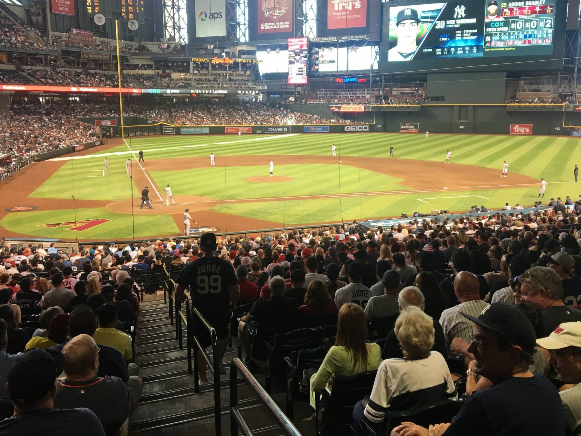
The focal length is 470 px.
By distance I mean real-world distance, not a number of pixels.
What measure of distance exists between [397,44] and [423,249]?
205 ft

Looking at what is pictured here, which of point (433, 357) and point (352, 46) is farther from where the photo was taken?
point (352, 46)

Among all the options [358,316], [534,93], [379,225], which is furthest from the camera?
[534,93]

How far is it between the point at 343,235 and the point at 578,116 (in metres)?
56.5

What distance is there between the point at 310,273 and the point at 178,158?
3522cm

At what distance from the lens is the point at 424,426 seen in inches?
118

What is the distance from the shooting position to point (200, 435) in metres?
4.47

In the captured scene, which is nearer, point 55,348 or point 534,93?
point 55,348

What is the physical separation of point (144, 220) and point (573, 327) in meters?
23.0

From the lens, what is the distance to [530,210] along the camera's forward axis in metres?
22.5

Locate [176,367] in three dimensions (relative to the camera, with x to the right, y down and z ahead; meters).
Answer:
(-1.55, 2.02, 6.50)

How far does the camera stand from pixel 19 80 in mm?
52700

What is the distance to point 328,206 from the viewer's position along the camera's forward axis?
26832mm

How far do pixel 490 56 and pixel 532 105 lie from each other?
331 inches

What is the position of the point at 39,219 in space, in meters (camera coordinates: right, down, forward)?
(-13.00, 0.07, 24.61)

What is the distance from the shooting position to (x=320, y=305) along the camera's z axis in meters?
5.94

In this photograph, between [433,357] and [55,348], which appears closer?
[433,357]

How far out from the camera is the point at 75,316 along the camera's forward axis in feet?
14.8

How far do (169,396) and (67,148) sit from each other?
139ft

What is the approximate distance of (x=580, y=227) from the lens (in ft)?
41.8

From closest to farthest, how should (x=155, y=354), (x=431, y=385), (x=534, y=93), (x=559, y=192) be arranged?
(x=431, y=385) < (x=155, y=354) < (x=559, y=192) < (x=534, y=93)

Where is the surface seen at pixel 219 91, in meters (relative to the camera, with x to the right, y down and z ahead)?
(-11.50, -20.54, 76.29)

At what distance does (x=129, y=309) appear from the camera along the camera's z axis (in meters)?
6.78
